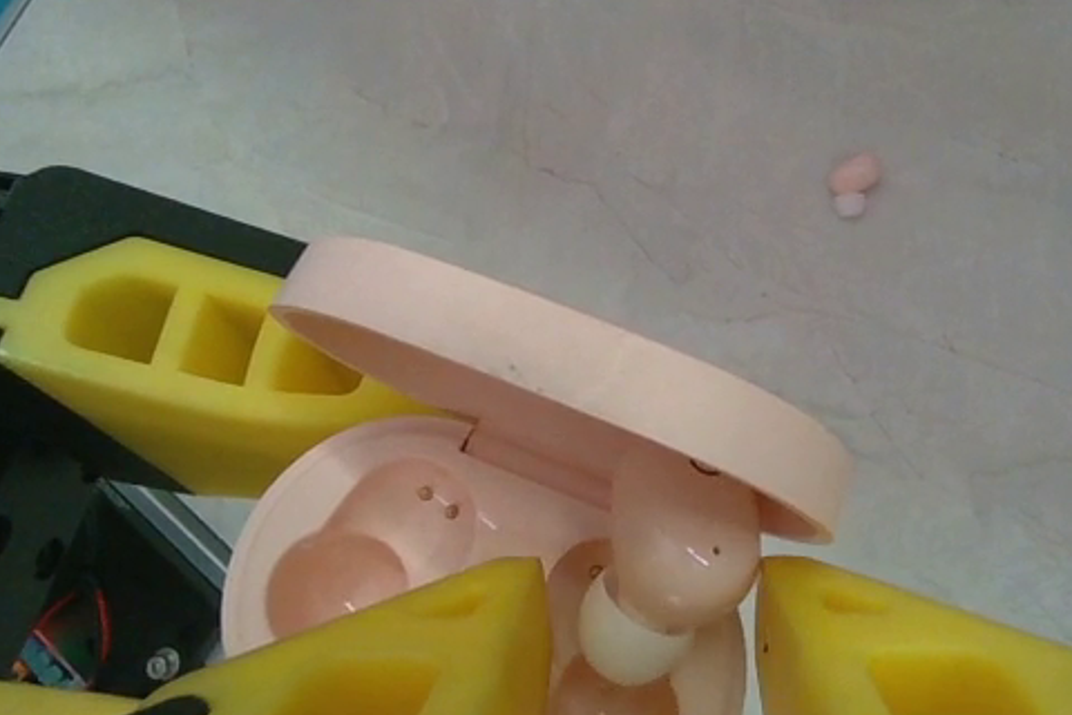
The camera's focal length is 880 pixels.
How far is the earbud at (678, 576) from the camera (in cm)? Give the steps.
Real size ≈ 1.3 cm
Edge pixels: (611, 560), (743, 593)
Size in pixels = sqrt((743 - 611)^2 + (593 - 560)^2) = 136 px
Distance = focal length * real size / size in pixels = 880 * 1.3 / 136 = 8.4 cm
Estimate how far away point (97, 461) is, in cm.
13.8
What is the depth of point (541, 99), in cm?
40.9
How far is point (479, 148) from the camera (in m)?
0.413
